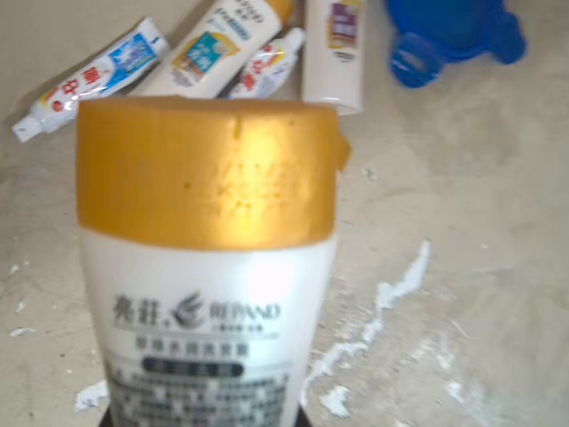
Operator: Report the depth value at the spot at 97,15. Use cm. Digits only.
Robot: 27.0
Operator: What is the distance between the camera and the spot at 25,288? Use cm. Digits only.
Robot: 24.7
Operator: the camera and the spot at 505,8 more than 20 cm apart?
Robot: yes
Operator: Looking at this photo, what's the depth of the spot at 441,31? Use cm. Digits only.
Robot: 32.5
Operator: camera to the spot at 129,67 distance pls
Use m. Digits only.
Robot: 0.264
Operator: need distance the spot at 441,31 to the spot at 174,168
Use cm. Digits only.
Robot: 31.1
